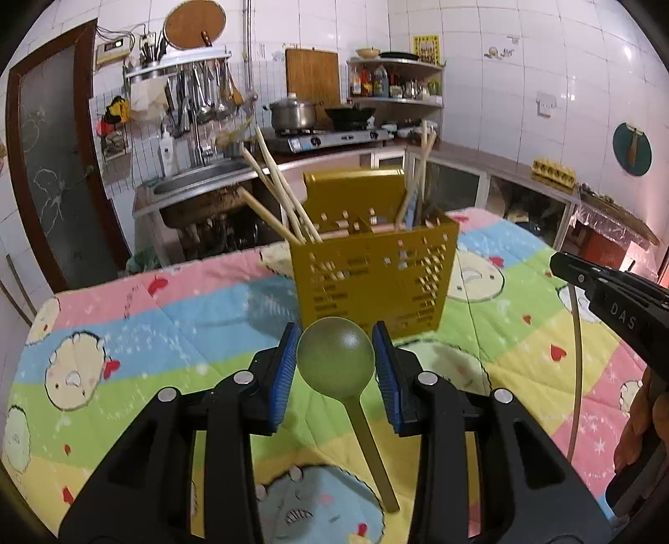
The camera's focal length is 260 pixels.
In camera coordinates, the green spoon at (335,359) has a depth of 10.2 centimeters.
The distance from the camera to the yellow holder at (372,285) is 22.4 centimeters.
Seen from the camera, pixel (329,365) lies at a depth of 10.2 centimeters.
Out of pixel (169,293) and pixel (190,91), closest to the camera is pixel (169,293).
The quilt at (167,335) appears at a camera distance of 26.6 centimeters.
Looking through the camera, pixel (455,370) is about 22.8 centimeters away.
